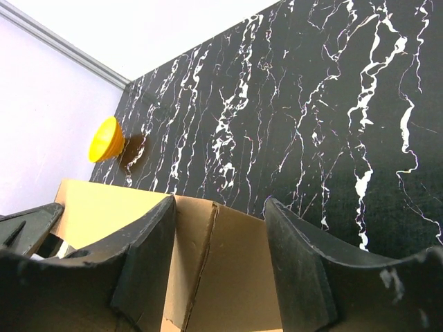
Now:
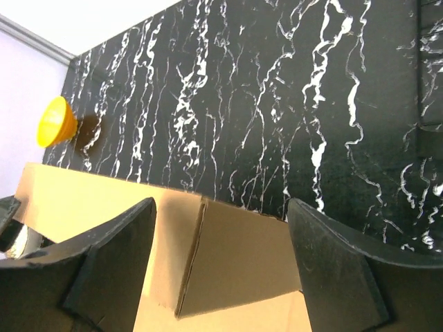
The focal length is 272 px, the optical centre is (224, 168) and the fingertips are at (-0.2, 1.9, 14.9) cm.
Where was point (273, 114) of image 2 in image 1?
[314, 137]
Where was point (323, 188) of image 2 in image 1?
[368, 221]
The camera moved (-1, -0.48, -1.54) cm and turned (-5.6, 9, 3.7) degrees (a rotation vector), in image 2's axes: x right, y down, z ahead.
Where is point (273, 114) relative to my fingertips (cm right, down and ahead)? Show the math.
Match in image 1: (314, 137)
Lens distortion: small
Corrected for the turn = (314, 137) rotated by (5.6, -9, -3.7) degrees = (267, 107)
Shift in y = 107 − 114 = -7 px, too small to triangulate
Depth by eye ≈ 34.3 cm
Right of the camera ≈ 6.3 cm
Down from the camera ≈ -6.9 cm
Offset = (right, down, depth) − fingertips = (6.3, -6.9, 34.3) − (-0.2, 1.9, 14.9) = (6.5, -8.8, 19.4) cm
Between the fingers? no
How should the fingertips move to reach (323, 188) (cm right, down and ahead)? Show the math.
Match in image 1: (368, 221)
Lens distortion: small
Corrected for the turn = (368, 221) rotated by (5.6, -9, -3.7) degrees = (318, 184)
Shift in x = 318 − 323 = -5 px, too small to triangulate
Depth by eye ≈ 28.5 cm
Right of the camera = (x − centre x) × depth ÷ focal length = (323 − 224) × 28.5 ÷ 272 = 10.4 cm
Down from the camera = (y − centre y) × depth ÷ focal length = (188 − 168) × 28.5 ÷ 272 = 2.1 cm
Offset = (right, down, depth) − fingertips = (10.4, 2.1, 28.5) − (-0.2, 1.9, 14.9) = (10.6, 0.2, 13.6) cm
Between the fingers? no
